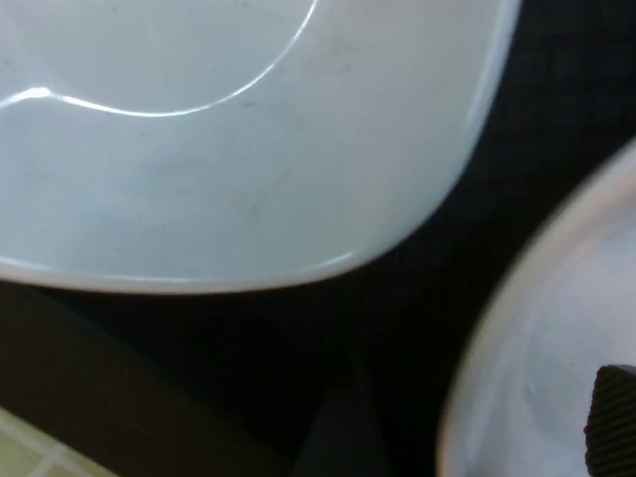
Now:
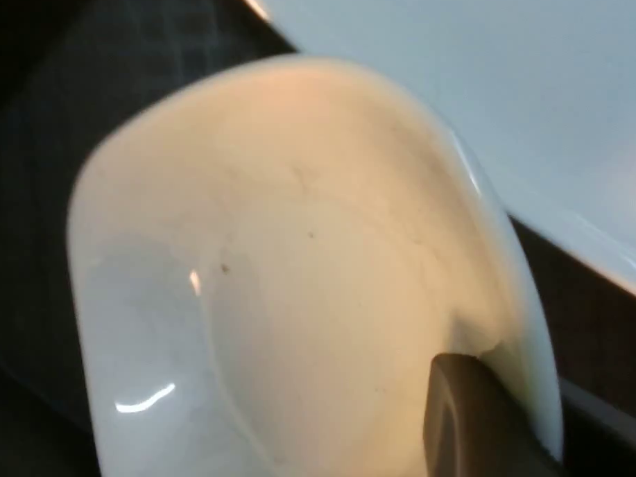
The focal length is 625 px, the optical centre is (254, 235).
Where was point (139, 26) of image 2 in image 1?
out of view
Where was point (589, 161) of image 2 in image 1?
out of view
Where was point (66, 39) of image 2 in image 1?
out of view
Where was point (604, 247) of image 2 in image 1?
out of view
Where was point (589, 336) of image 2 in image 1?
out of view
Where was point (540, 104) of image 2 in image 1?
out of view
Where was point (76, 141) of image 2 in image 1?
out of view
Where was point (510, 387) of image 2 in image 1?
on the gripper
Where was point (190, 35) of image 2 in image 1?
out of view
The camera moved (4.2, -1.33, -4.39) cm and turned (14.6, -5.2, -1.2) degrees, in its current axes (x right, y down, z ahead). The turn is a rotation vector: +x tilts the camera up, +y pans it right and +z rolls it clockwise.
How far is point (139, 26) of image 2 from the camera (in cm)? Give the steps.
Match in image 1: out of view, so can't triangulate
Depth ~ 17.0 cm
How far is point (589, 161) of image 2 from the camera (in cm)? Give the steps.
Match in image 1: out of view, so can't triangulate
Depth ~ 17.0 cm
